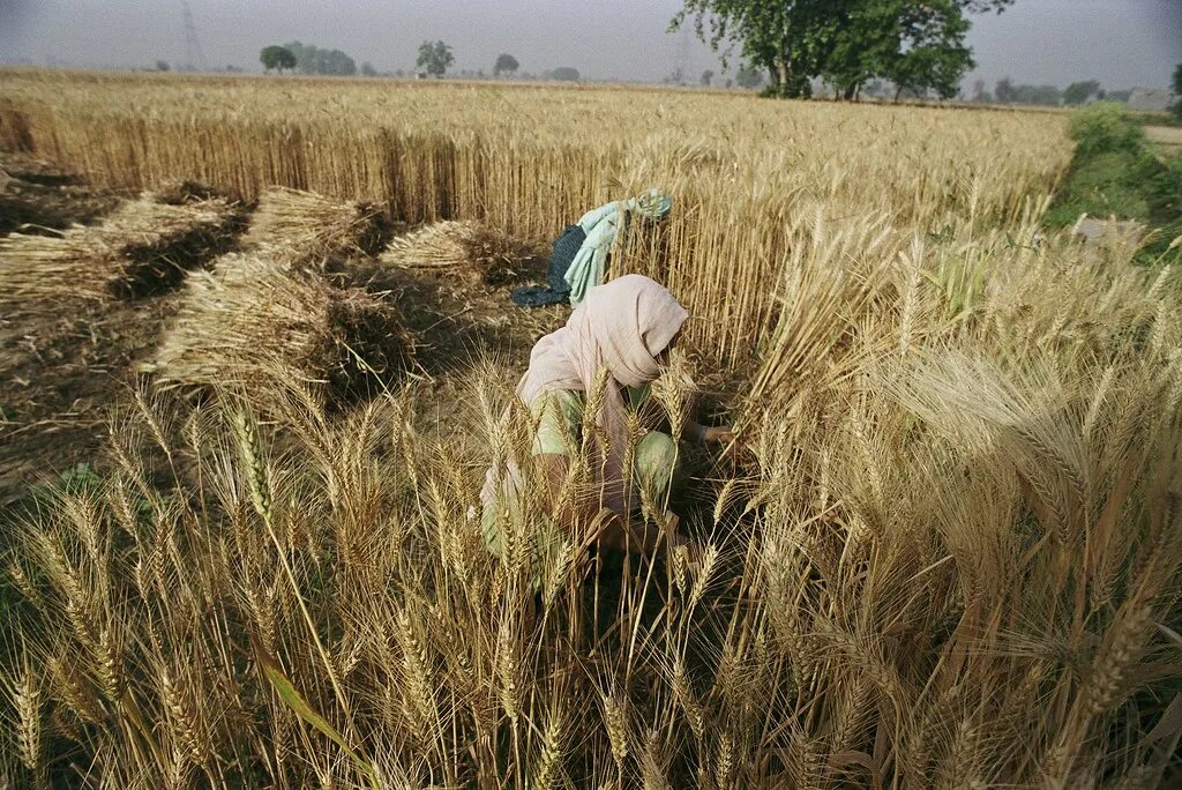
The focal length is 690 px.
| the beige cloth/the harvested wheat bundle seen at <278, 332> farther from lens | The harvested wheat bundle |
